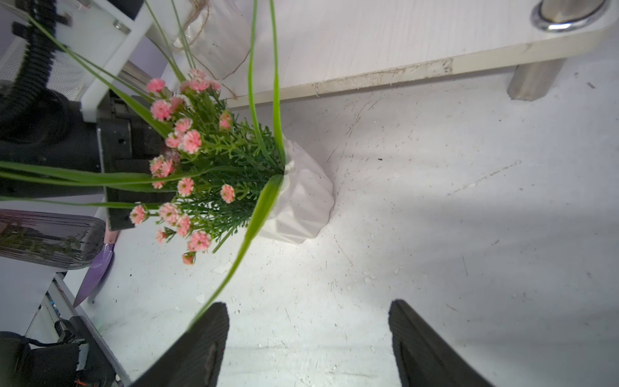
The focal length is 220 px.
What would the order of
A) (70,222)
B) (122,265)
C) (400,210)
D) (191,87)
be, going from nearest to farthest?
(191,87) < (400,210) < (122,265) < (70,222)

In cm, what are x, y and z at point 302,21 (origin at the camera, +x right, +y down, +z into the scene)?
(-0.3, -18.6, 25.7)

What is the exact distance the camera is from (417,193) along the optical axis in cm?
19.6

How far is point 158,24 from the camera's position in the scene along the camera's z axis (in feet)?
0.427

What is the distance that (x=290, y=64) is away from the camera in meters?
0.242

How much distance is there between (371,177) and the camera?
22.3cm

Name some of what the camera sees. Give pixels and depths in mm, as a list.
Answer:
- pink potted plant (234, 174): 128 mm

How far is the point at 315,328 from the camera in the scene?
200 mm

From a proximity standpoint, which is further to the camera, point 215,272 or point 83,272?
point 83,272

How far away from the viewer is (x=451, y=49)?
15.5 centimetres

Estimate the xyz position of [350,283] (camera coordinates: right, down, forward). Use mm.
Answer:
(41, 80, 198)

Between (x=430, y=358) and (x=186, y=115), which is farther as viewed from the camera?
(x=186, y=115)

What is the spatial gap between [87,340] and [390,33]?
59.0 centimetres

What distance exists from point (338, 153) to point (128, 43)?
19.3 cm

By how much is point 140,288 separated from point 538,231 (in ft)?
1.603

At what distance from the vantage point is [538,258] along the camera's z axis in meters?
0.146

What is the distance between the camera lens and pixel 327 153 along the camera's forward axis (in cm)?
25.9

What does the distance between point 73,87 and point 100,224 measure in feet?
1.639
